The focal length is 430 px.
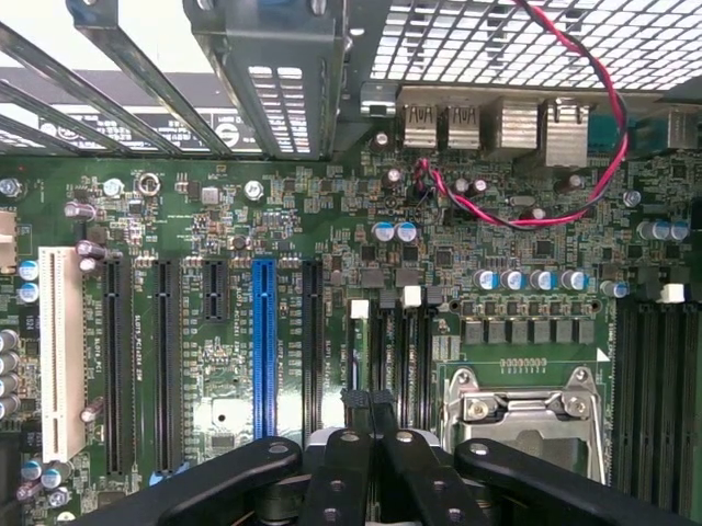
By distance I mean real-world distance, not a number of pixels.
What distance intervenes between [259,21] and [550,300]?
17.1 centimetres

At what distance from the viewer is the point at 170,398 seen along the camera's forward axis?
18.2cm

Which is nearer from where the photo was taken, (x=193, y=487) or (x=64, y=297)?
(x=193, y=487)

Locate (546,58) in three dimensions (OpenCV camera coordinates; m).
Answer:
(0.060, -0.064, 0.131)

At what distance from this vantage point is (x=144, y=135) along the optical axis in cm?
15.2

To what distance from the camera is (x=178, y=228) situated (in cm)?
18.3

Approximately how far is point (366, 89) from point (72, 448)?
184mm

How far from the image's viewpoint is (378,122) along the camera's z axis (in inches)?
6.97

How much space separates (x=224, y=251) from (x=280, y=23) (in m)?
0.122

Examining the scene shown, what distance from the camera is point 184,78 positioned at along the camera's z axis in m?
0.101

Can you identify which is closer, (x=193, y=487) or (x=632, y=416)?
(x=193, y=487)

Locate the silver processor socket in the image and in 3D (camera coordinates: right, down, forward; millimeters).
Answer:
(527, 422), at (78, 68, 190)

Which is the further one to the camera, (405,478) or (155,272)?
(155,272)

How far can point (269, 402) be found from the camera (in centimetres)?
18.4

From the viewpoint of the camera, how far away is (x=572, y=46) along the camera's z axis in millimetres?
87

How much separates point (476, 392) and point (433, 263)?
0.199 feet

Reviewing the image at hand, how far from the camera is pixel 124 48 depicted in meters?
0.086

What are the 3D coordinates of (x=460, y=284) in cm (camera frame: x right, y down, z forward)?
(4.9, 0.7, 19.3)
